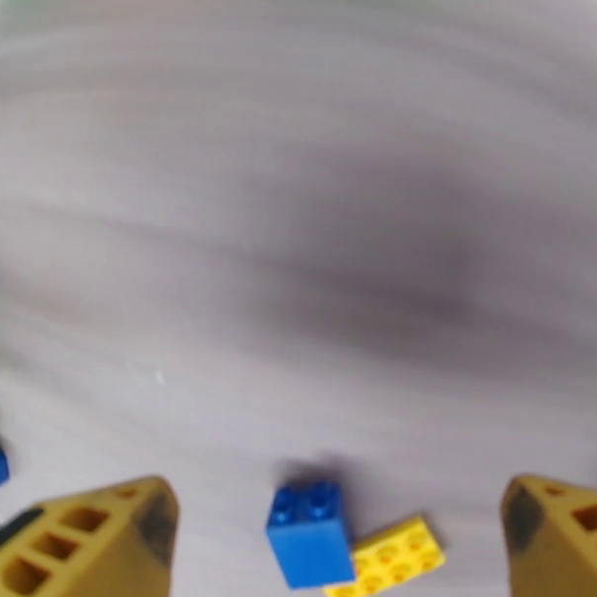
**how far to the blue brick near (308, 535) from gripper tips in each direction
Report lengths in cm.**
It's 1.7 cm left, 6.5 cm down and 2.8 cm forward.

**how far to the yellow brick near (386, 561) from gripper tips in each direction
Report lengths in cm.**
It's 1.8 cm right, 10.5 cm down and 3.5 cm forward.

